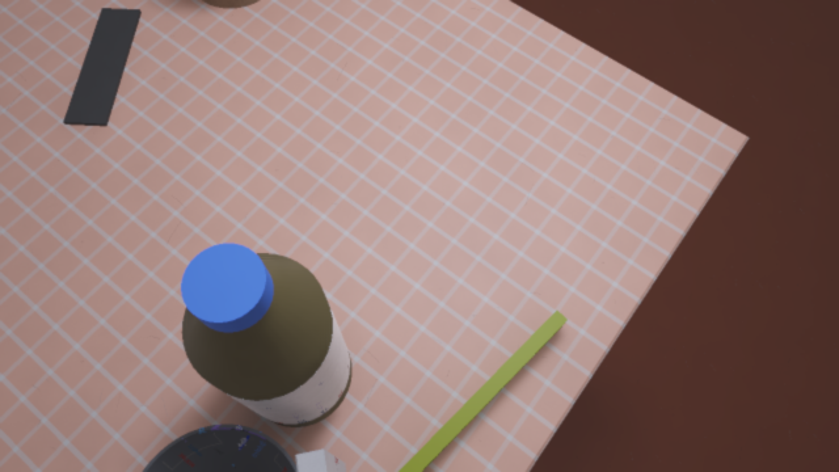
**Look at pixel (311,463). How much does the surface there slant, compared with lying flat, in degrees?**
0

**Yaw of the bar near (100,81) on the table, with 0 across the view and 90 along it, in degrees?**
87

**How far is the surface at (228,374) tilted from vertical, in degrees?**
30

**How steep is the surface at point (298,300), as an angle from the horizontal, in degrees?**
60

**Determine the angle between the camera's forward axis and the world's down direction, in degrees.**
24

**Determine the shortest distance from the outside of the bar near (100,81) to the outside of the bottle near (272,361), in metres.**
0.199

